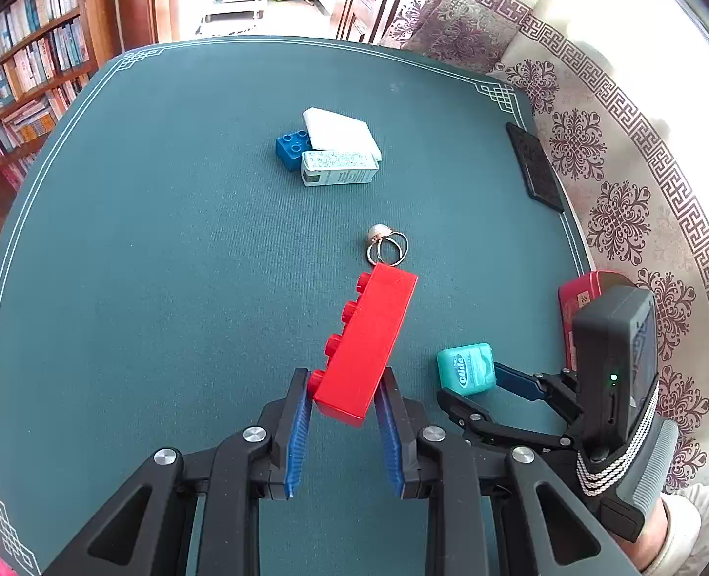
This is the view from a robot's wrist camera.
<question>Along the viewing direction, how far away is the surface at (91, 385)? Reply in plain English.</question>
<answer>Estimated at 152 millimeters.</answer>
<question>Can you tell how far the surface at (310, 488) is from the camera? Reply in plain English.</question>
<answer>It's roughly 174 millimeters from the lens.</answer>
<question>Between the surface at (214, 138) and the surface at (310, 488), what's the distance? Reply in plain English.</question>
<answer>322 millimeters or so.</answer>
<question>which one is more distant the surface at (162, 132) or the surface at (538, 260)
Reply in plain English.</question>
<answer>That would be the surface at (538, 260).</answer>
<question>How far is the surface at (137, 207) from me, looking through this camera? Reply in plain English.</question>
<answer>209 millimeters.</answer>
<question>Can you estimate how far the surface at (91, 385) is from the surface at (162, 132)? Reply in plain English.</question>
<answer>Estimated: 257 millimeters.</answer>
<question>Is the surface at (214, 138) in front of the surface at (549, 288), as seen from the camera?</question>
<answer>yes</answer>
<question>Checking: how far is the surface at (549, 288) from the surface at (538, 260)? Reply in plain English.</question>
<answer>I get 35 millimeters.</answer>
